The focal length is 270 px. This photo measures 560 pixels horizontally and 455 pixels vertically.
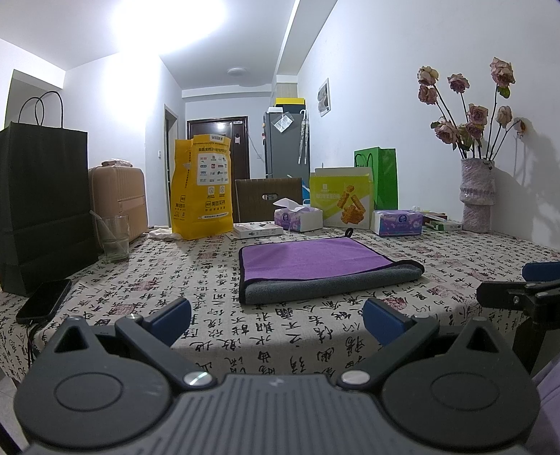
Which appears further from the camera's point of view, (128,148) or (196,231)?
(128,148)

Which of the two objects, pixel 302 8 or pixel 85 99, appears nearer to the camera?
pixel 302 8

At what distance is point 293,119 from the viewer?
3312 mm

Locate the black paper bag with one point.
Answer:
(40, 202)

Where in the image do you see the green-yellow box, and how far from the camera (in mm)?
[342, 200], 842 mm

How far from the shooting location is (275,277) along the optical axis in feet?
1.443

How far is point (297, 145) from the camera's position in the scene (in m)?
3.390

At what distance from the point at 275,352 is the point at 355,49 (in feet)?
6.874

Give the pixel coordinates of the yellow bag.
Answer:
[201,184]

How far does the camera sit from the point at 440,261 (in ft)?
1.541

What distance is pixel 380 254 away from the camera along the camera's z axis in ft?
1.763

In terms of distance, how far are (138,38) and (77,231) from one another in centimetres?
311.6

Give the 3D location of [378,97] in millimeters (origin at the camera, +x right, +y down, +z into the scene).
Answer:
(620, -825, 1481)

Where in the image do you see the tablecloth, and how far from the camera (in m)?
(314, 340), 0.264 m

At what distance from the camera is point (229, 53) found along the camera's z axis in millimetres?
3144

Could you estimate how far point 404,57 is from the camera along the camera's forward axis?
110.5 cm

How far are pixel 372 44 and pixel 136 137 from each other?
2.561 m

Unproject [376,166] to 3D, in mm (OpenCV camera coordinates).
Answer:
(323, -207, 848)

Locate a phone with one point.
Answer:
[44, 300]

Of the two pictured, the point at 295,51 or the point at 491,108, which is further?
the point at 295,51

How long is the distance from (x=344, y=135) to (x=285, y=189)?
0.941 metres

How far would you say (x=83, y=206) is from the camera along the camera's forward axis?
499mm
